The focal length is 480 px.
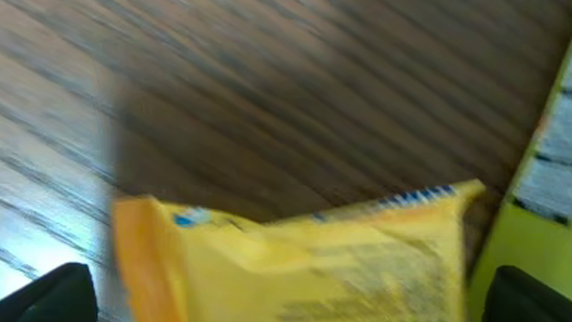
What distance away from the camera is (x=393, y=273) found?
8.6 centimetres

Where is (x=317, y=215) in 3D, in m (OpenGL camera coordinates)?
(0.008, -0.014, -0.122)

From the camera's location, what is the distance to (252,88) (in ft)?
0.385

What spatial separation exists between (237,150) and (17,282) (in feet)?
0.199

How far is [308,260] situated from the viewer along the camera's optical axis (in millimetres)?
86

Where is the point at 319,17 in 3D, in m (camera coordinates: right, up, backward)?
(0.008, 0.036, -0.117)

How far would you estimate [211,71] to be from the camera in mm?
116

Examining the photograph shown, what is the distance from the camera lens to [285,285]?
8.5cm

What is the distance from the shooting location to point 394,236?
0.281 feet

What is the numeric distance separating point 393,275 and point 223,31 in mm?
68

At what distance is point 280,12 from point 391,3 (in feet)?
0.093

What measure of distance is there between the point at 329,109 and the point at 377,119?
0.012 meters

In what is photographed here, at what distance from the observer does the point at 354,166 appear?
12.2cm

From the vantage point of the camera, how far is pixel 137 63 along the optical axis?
0.114 m

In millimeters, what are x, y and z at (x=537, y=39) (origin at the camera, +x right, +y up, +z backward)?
(66, 32, -124)

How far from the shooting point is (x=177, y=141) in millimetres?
117

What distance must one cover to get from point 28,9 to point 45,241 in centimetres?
5.5

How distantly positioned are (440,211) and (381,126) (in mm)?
39
